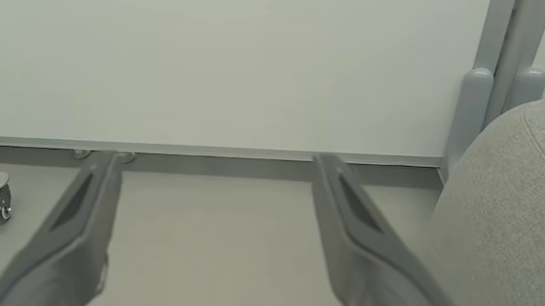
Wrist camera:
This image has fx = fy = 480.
Which one is more in the foreground, the surface at (55, 109) or the surface at (502, 133)?
surface at (502, 133)

Estimate how far from the lens the surface at (231, 250) is. (in inches) Digits only.
30.8

Guess how far the surface at (237, 119) is from the lens. (in inches) Digits only.
32.9

Distance of the surface at (10, 59) from the lens? (in inches) Digits only.
31.2

